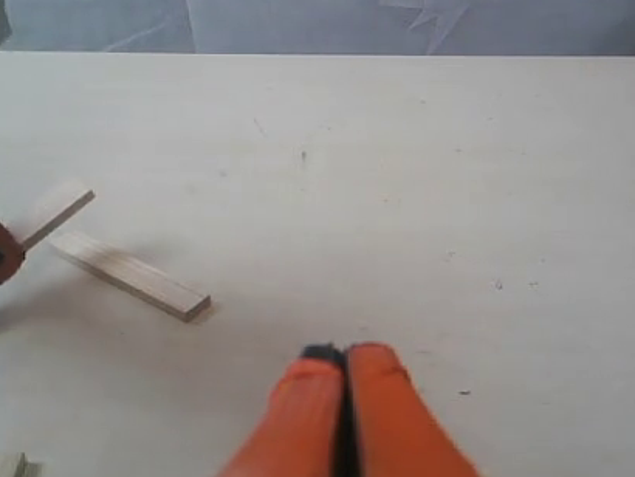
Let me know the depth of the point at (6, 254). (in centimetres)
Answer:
Roughly 37.0 cm.
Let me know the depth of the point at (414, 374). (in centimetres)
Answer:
Roughly 36.3 cm.
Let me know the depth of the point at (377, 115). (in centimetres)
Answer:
Roughly 58.0 cm.
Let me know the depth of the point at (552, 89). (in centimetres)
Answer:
Roughly 59.8 cm.
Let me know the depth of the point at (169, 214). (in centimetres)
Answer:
Roughly 48.3 cm.
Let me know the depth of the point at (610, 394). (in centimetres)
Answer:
Roughly 34.6 cm.
